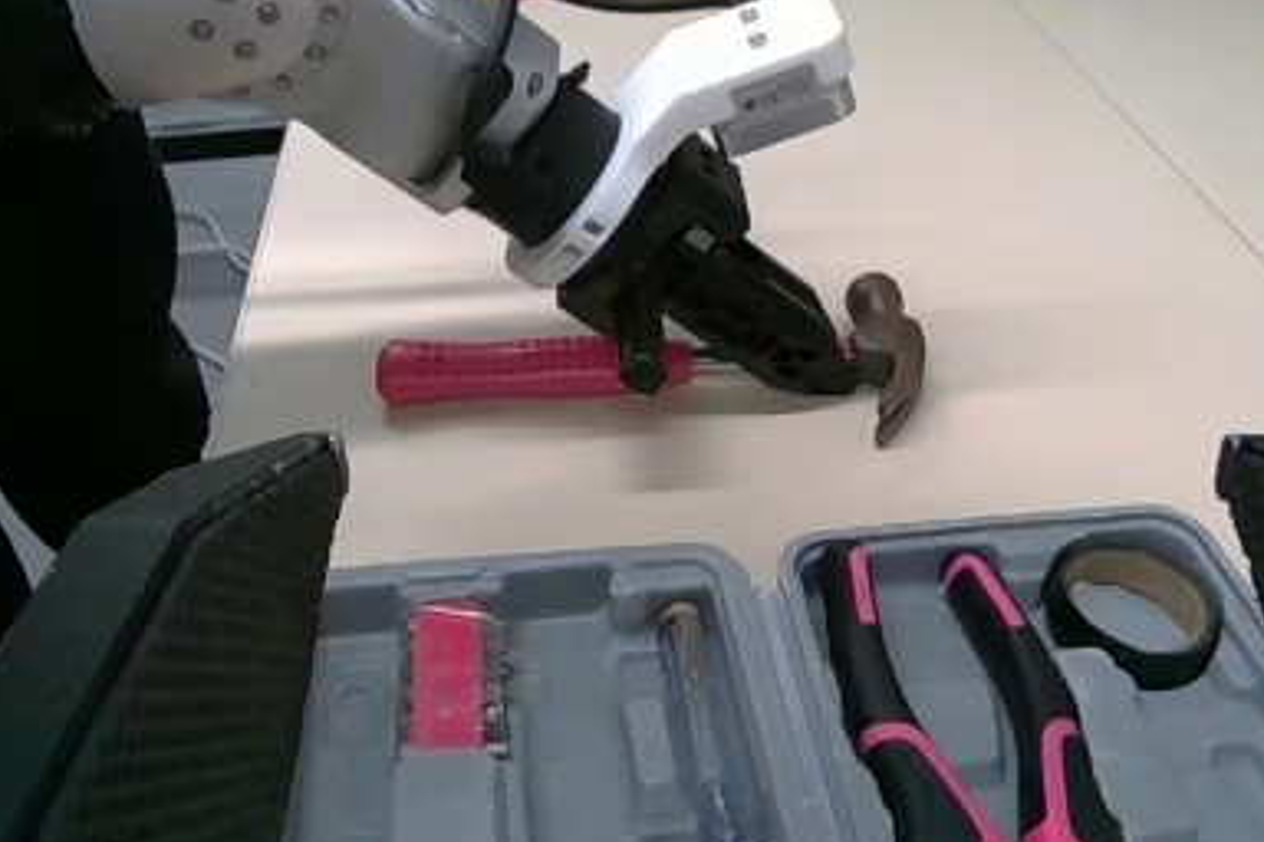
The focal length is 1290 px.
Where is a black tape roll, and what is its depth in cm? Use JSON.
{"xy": [1091, 560], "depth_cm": 33.6}
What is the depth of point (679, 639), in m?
0.32
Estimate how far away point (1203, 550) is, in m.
0.34
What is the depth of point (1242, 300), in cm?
47.6
